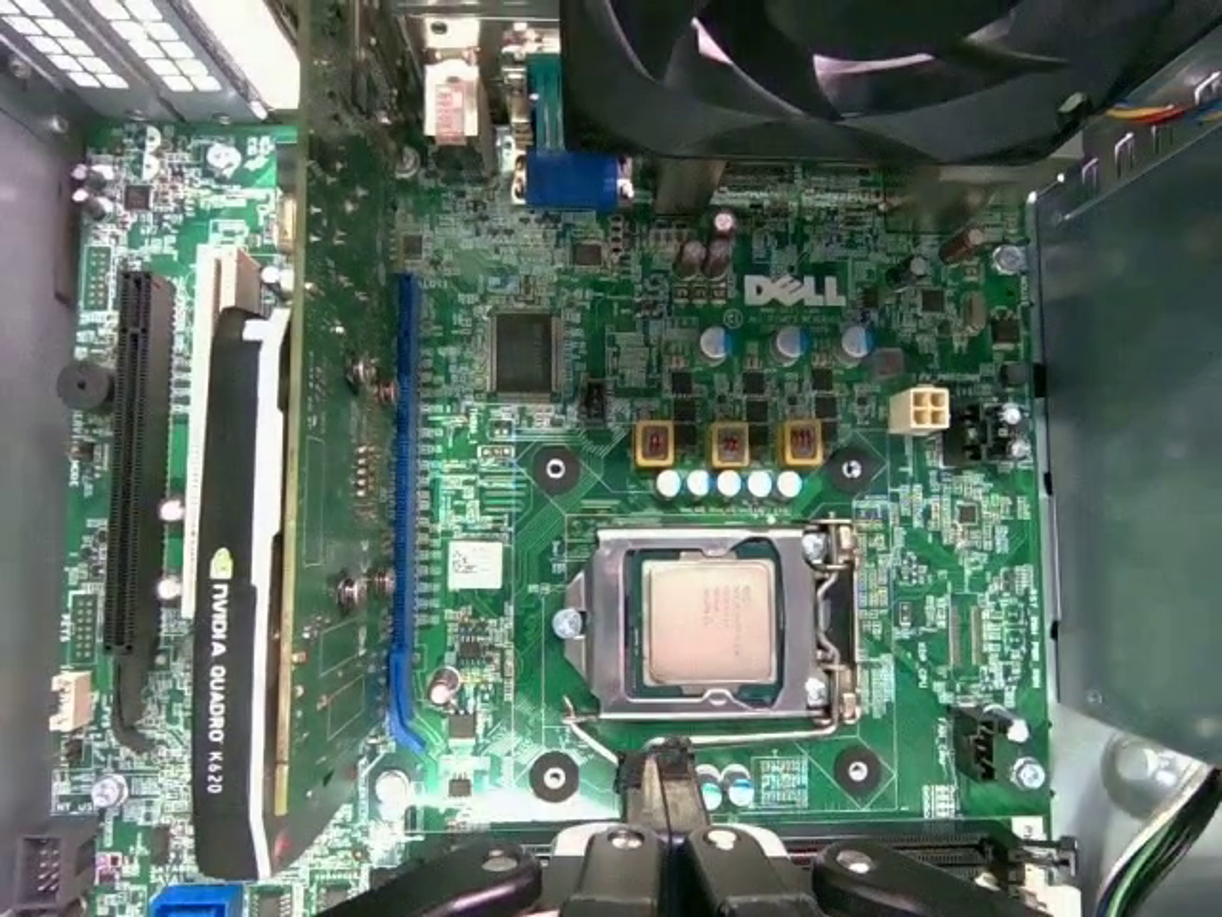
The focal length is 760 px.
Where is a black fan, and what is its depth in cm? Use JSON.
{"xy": [860, 79], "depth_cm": 13.8}
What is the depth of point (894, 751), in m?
0.189
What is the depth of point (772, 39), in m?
0.126
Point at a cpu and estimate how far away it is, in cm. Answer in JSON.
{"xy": [711, 627], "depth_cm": 18.4}
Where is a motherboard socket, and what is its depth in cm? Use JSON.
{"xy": [606, 660], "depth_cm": 18.4}
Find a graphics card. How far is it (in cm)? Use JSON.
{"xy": [239, 633], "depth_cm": 11.5}
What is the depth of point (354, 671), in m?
0.144
